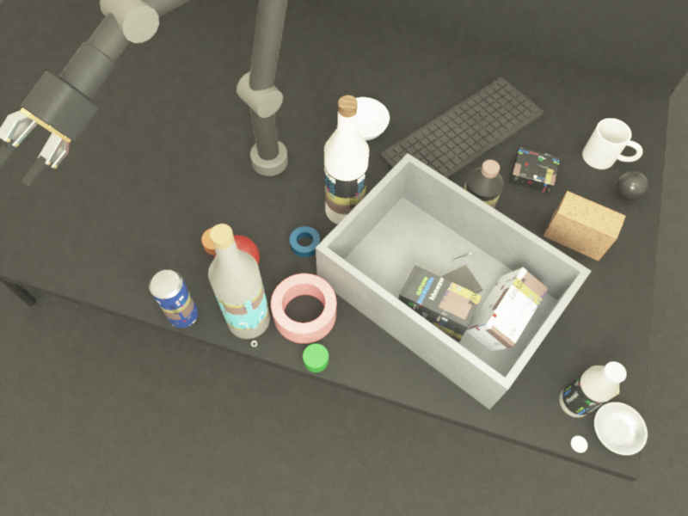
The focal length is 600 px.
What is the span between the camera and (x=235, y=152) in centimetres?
125.1

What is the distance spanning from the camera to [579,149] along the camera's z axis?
127.0 centimetres

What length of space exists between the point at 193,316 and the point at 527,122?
800 mm

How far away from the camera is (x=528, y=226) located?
1.178 metres

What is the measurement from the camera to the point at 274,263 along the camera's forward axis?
1130mm

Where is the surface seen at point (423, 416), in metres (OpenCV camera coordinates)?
(0.222, 0.443, 1.675)

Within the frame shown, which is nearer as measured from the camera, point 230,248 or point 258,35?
point 230,248

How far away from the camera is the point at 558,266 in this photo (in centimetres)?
102.5

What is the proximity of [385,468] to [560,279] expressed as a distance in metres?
0.814

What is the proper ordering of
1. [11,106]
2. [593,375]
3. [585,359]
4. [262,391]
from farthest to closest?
[262,391] → [11,106] → [585,359] → [593,375]

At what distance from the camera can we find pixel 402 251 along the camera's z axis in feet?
3.750

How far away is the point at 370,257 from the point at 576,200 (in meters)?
0.394

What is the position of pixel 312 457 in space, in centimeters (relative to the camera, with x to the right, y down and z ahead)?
(-8.5, 53.7, 161.9)

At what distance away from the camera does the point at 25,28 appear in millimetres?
1413

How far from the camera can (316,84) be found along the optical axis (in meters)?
1.345

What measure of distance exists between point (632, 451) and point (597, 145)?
1.938ft
